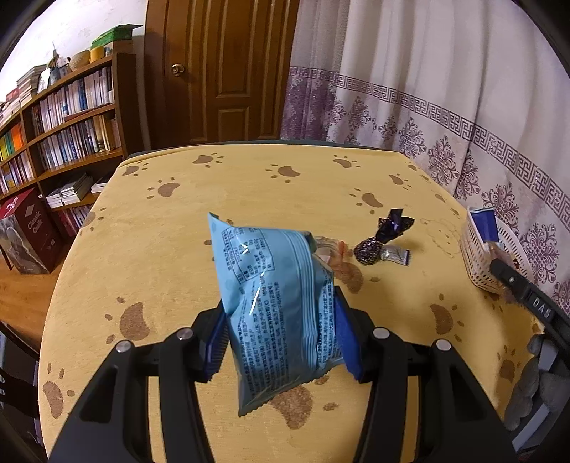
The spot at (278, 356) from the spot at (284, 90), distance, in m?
1.309
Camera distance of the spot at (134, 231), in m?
0.263
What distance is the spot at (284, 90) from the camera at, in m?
1.056
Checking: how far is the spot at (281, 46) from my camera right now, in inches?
34.1
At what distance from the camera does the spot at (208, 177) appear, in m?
0.372
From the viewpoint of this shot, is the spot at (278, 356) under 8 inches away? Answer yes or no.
Yes.
